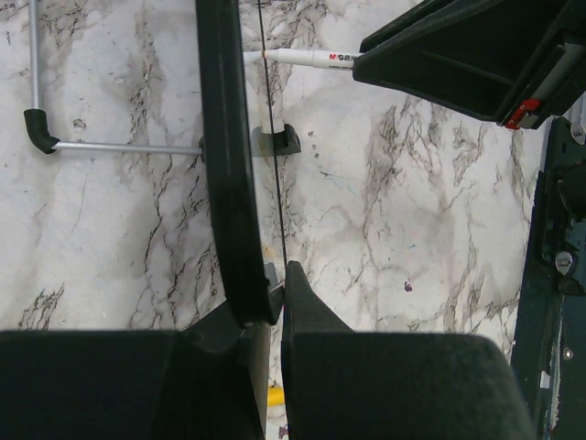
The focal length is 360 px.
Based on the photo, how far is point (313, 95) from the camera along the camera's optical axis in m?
0.31

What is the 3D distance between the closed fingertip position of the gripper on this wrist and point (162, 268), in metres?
0.12

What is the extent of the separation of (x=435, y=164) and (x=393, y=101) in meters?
0.07

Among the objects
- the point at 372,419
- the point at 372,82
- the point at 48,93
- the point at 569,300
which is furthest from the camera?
the point at 569,300

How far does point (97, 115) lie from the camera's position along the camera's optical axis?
232 mm

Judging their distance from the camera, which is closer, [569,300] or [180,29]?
[180,29]

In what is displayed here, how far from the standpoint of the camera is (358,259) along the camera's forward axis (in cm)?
29.5

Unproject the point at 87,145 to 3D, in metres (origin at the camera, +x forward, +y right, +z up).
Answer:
(0.223, -0.131, 0.050)

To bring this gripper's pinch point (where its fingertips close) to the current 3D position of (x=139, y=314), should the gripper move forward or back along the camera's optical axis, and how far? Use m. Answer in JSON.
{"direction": "forward", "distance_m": 0.073}

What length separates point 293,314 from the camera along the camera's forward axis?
0.09 metres

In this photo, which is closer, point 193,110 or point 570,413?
point 193,110

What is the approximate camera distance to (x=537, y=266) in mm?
386

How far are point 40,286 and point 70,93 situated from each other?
12.1 cm

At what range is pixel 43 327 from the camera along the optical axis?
7.90 inches

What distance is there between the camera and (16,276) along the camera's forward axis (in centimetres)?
19.9

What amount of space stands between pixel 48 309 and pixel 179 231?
0.280ft

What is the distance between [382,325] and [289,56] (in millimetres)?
213

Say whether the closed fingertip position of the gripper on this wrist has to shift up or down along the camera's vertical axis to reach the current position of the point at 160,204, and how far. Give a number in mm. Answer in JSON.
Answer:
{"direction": "up", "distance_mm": 32}

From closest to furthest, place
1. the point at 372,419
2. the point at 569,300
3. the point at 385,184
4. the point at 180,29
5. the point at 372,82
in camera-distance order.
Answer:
the point at 372,419, the point at 372,82, the point at 180,29, the point at 385,184, the point at 569,300

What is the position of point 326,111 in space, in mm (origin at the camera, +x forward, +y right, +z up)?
(308, 26, 97)

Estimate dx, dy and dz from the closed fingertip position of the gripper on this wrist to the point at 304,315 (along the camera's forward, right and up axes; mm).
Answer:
(-61, 9, -4)

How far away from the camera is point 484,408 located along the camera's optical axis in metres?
0.03

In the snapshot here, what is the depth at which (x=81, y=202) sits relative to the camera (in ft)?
0.72

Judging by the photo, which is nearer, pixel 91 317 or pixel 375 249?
pixel 91 317

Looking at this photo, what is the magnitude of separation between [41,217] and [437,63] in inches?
9.34

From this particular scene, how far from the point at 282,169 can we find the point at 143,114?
106 mm

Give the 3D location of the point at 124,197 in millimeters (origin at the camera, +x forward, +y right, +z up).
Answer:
(230, -110, 17)
